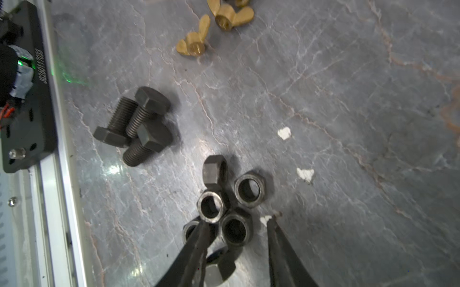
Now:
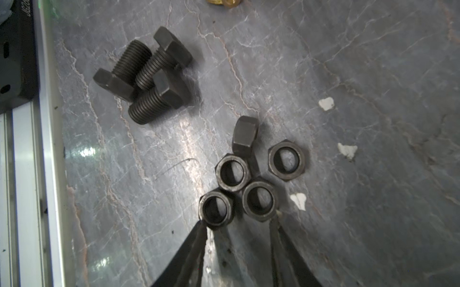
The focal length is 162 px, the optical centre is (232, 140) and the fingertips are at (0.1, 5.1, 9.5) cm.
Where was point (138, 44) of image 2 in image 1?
[125, 100]
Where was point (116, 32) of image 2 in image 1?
[111, 88]
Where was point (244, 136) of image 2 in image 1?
[210, 175]
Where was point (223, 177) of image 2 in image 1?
[204, 210]
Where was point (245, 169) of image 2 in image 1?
[220, 202]
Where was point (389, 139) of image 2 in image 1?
[341, 161]
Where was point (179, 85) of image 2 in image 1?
[158, 134]
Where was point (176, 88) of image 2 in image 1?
[155, 137]
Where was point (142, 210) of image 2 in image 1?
[143, 238]
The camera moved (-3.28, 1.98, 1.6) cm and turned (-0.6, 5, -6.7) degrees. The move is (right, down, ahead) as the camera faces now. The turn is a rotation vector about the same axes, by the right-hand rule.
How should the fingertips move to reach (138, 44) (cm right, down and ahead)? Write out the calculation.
In image 1: (125, 100)
Lens distortion: small
Corrected for the turn = (125, 100) rotated by (0.6, -5, 6.7) degrees = (109, 82)
Disparity in y = 82 - 44 = 38 px
Pixels from centre = 82 - 140 = -58 px
Depth = (focal length * move down - pixels from centre * move ahead) / disparity = (162 * 1.98 - (-58) * 1.6) / 38 = (320.76 - (-92.8)) / 38 = 413.56 / 38 = 10.9 cm
Right of the camera: about -6.4 cm
Down from the camera: about -6.0 cm
From the fingertips = (right, down, depth) - fingertips = (-6.4, -6.0, 10.9) - (0.1, 5.1, 9.5) = (-6.5, -11.1, 1.4) cm
Between the fingers? no
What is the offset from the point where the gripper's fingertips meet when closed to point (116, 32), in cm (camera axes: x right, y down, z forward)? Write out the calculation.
In image 1: (111, 88)
Lens distortion: small, but non-square pixels can throw off triangulation
Estimated depth: about 14.1 cm
Right of the camera: about -10.2 cm
Down from the camera: about -8.7 cm
From the fingertips = (right, down, depth) - fingertips = (-10.2, -8.7, 14.1) - (0.1, 5.1, 9.5) = (-10.3, -13.8, 4.6) cm
Between the fingers? no
